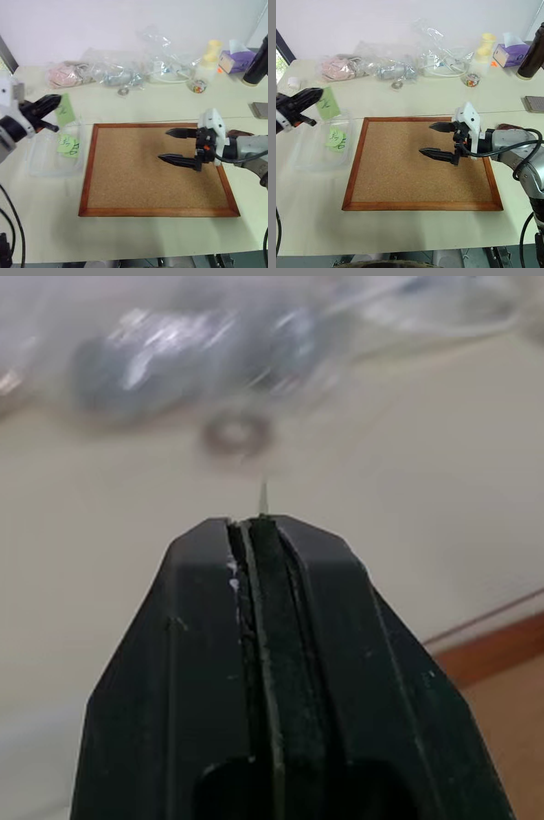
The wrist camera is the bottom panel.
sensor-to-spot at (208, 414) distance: 44.8 centimetres
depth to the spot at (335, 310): 48.9 centimetres
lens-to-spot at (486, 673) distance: 31.7 centimetres
